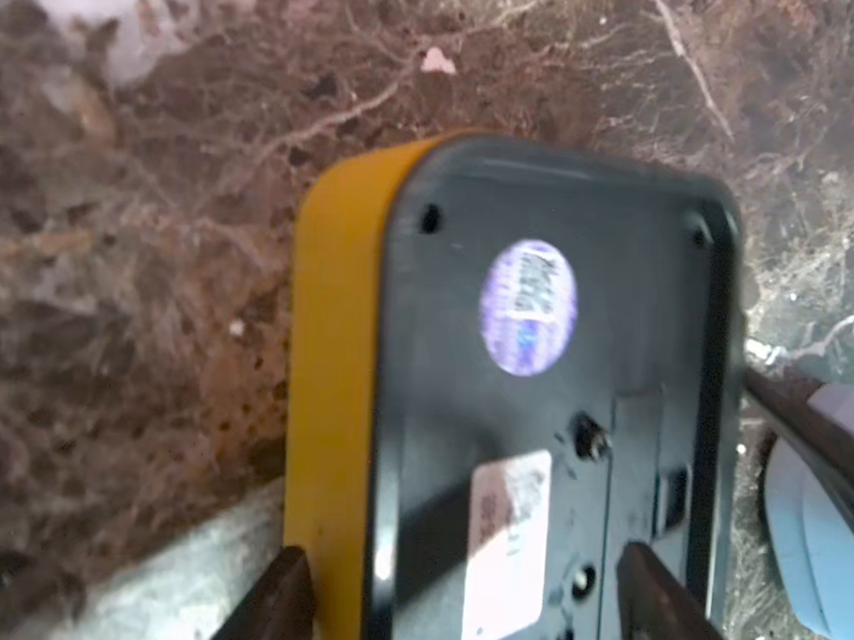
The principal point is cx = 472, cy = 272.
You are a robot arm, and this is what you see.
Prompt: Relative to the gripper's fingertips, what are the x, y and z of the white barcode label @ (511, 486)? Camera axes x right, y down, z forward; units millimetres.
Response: (9, -12, 6)

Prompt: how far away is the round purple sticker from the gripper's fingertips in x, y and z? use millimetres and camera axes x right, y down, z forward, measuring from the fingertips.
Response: (12, -45, 5)

